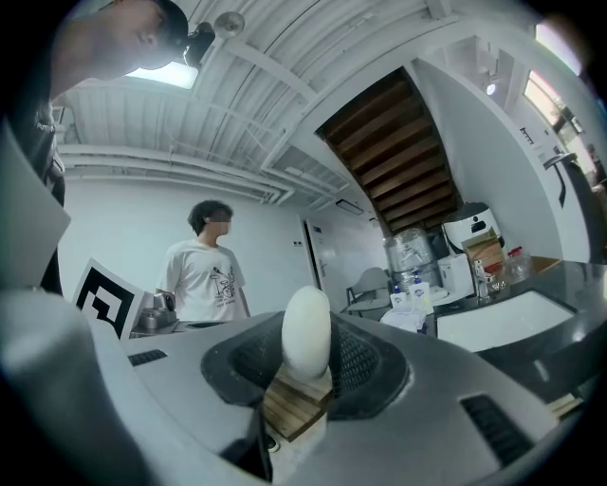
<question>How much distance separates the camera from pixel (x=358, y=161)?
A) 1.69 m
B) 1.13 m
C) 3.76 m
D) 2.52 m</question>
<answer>A</answer>
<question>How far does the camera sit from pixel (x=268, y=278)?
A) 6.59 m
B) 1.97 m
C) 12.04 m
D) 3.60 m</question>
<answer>B</answer>
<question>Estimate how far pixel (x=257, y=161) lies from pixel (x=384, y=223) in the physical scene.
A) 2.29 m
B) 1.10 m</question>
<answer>A</answer>
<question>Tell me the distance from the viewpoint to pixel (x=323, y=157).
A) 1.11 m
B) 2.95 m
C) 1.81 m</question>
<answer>C</answer>
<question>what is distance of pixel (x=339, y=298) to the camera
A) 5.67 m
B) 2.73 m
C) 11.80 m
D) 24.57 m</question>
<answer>B</answer>
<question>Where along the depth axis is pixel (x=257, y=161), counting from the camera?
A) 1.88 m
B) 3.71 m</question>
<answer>A</answer>
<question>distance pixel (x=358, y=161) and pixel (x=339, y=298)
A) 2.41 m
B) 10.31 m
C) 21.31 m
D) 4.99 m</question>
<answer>A</answer>
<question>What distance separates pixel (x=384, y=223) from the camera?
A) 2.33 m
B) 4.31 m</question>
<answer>A</answer>
